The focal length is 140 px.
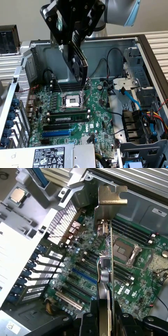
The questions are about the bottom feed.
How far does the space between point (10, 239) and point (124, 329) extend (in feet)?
1.660

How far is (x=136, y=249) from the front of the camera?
0.385 meters

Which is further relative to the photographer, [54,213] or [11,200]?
[11,200]

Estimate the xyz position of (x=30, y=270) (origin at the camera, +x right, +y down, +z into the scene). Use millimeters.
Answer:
(-118, 41, 315)

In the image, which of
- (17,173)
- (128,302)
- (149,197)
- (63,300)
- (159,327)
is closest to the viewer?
(159,327)

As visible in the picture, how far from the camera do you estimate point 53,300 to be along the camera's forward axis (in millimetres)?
396

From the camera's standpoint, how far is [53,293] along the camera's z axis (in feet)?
1.350

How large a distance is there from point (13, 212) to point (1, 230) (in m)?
0.082

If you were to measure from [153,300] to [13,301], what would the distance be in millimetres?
345

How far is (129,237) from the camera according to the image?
15.64 inches

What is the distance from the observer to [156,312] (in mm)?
361

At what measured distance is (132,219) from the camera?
0.392 m

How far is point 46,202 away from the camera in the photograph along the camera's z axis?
1.522 ft

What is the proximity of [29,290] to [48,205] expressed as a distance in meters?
0.289

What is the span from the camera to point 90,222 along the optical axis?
1.409 feet

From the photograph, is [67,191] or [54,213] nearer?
[54,213]

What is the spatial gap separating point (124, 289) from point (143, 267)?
80 mm

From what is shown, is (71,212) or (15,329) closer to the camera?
(15,329)

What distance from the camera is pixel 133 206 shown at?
12.71 inches

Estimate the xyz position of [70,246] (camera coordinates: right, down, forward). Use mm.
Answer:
(-41, -15, 423)

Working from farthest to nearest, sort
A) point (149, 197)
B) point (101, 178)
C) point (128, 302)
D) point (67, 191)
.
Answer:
point (128, 302)
point (67, 191)
point (101, 178)
point (149, 197)

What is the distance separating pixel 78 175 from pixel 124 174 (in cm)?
24.7

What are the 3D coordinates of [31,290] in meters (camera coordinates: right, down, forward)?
(-0.127, 0.092, 0.342)
